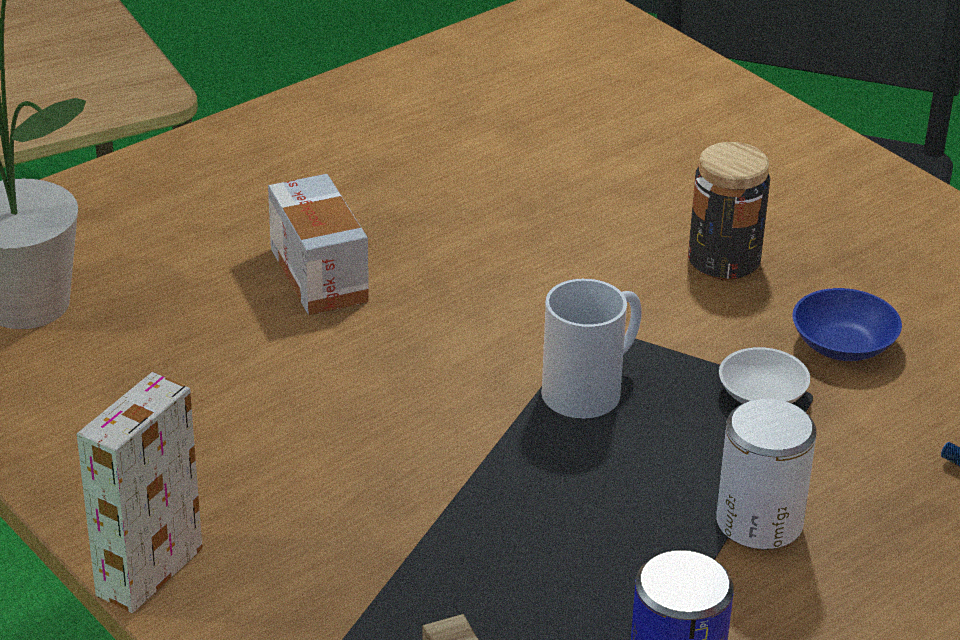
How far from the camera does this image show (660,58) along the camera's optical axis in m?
2.505

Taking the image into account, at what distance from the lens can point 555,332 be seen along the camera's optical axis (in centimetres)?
193.1

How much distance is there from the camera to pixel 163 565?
1781 mm

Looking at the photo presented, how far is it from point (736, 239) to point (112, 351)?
0.608m

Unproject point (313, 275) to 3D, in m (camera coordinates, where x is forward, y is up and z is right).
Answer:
(2.069, 0.042, -0.158)

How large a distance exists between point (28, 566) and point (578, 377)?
1.275 metres

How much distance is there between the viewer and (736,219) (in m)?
2.106

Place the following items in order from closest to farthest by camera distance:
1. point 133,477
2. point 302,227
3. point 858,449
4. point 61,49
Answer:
point 133,477
point 858,449
point 302,227
point 61,49

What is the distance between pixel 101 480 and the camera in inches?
66.62

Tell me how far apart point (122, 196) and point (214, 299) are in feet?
0.691

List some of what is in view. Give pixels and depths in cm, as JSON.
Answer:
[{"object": "can", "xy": [765, 473], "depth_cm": 178.2}]

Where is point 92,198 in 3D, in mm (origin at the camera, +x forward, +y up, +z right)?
(2251, 125, -400)

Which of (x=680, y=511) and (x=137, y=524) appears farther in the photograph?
(x=680, y=511)

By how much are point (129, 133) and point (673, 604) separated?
1621 mm

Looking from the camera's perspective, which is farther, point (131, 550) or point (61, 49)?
point (61, 49)

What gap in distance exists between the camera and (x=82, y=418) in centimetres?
196.4

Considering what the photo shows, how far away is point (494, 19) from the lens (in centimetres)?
257.2

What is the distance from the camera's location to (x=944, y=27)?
288.4cm
